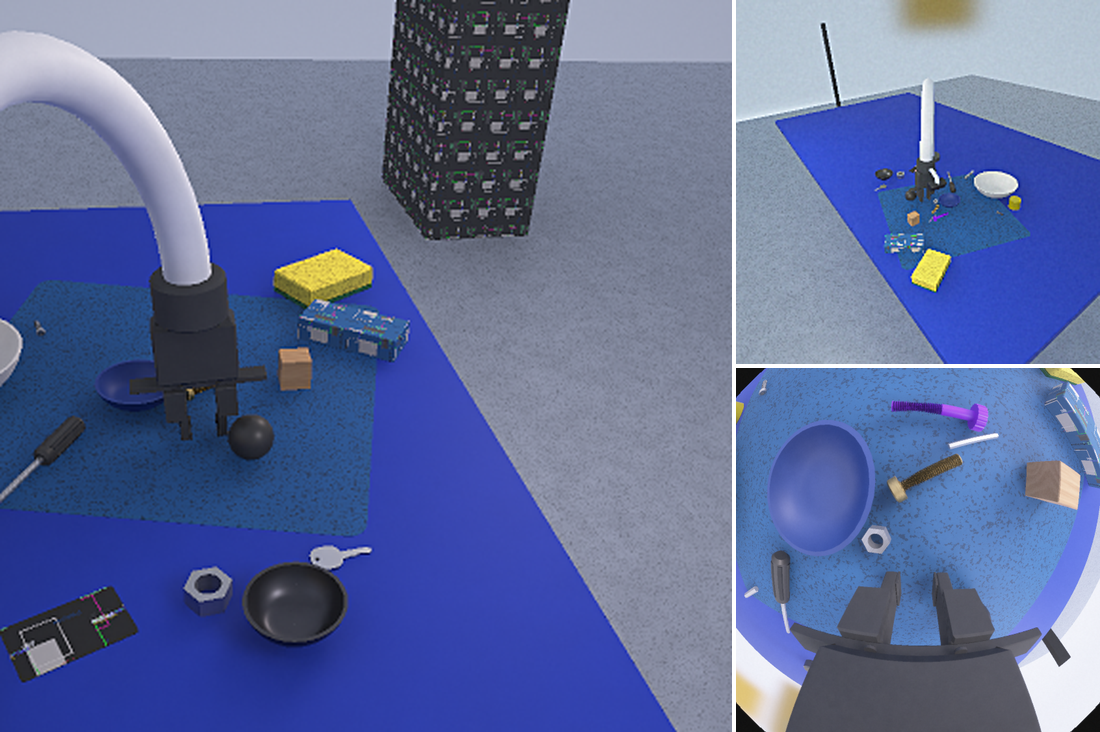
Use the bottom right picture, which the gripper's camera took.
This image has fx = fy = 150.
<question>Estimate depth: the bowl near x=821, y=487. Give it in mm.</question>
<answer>Maybe 77 mm.</answer>
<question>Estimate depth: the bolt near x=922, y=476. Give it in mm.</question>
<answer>Maybe 74 mm.</answer>
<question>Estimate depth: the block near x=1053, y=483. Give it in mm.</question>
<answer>Maybe 58 mm.</answer>
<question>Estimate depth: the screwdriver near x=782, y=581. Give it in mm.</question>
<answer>Maybe 90 mm.</answer>
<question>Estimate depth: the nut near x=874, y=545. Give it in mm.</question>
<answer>Maybe 95 mm.</answer>
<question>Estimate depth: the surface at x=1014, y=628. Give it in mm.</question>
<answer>Maybe 161 mm.</answer>
